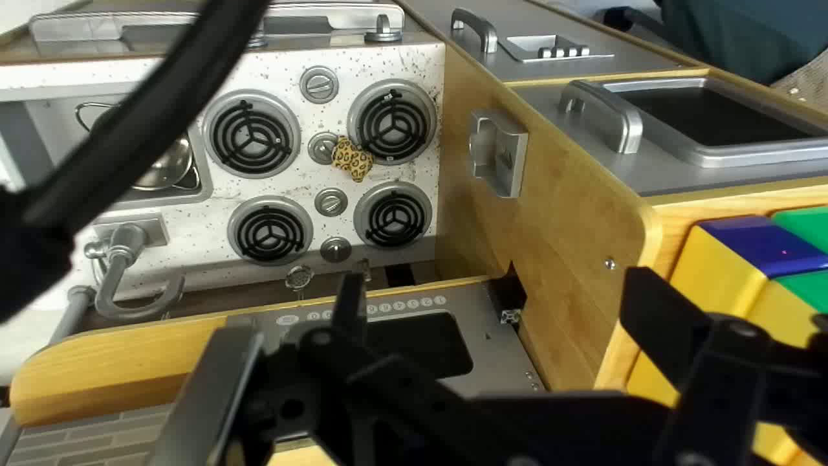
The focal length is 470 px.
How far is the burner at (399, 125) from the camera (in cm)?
72.5
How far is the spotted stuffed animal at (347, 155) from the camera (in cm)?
72.8
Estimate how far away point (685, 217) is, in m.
0.346
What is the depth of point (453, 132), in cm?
67.9
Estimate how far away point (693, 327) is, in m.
0.121
